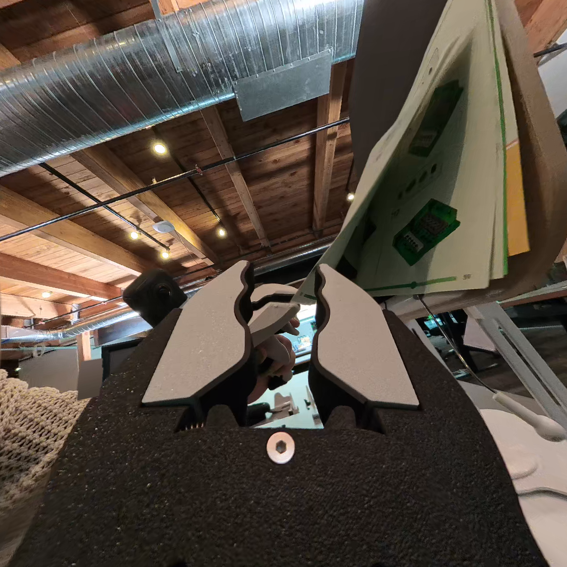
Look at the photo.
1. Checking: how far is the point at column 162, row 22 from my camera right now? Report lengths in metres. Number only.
1.30
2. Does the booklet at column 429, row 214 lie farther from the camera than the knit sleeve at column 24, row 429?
No.
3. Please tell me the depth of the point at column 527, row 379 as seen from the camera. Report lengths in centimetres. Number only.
16
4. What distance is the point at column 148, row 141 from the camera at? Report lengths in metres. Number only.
2.62
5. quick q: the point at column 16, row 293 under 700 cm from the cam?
Yes.
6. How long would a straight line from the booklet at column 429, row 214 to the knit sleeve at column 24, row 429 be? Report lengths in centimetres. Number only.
47
